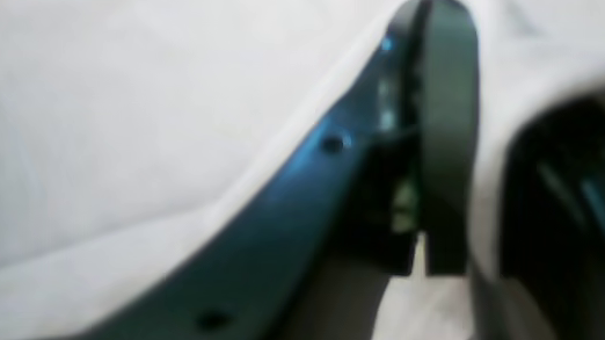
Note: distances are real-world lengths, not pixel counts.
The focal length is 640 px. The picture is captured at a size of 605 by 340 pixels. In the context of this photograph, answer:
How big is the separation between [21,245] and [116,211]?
0.358 ft

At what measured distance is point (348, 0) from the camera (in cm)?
27.1

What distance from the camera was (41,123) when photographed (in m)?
0.47

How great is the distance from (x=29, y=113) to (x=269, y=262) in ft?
1.51

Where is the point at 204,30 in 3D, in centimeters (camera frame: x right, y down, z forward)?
(-4.9, -7.3, 34.7)

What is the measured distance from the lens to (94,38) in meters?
0.43

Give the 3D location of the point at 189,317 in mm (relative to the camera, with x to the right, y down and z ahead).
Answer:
(-10, 13, 65)

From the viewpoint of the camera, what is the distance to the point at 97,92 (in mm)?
421

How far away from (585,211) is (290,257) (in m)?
0.03

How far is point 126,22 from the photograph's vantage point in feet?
1.34

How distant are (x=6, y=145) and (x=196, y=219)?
0.796ft

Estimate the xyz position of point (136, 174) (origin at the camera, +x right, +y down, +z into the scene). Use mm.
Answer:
(-84, 1, 373)

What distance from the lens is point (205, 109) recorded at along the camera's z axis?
0.34 metres

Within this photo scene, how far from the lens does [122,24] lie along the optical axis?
41.2 cm

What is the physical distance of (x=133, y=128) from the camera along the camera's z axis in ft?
1.26

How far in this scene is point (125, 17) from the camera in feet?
1.35

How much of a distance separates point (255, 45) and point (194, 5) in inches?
2.50
